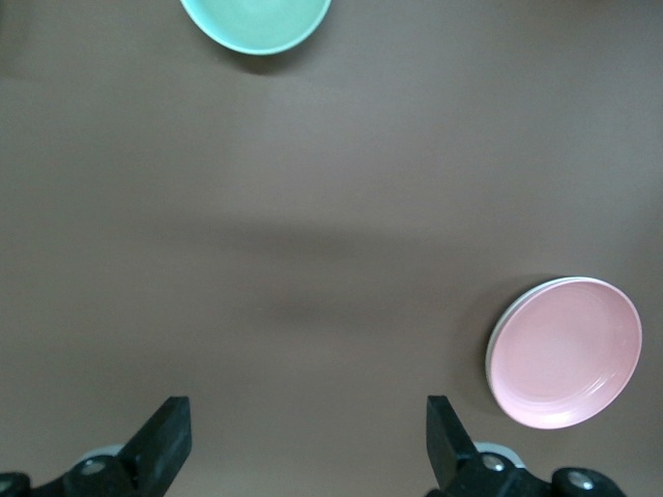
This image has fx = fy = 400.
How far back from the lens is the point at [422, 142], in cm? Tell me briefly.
Looking through the camera, the point at [422, 142] is about 43.0 centimeters away.
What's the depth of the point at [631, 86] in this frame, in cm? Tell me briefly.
The depth of the point at [631, 86] is 43.4 centimeters.
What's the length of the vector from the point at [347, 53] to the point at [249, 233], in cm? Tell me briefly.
The 3D distance between the point at [347, 53] and the point at [249, 233] comes to 21.2 centimeters.
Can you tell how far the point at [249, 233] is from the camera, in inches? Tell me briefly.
Along the camera's viewing axis, the point at [249, 233] is 17.2 inches out.
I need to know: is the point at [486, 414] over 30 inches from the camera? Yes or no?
No.
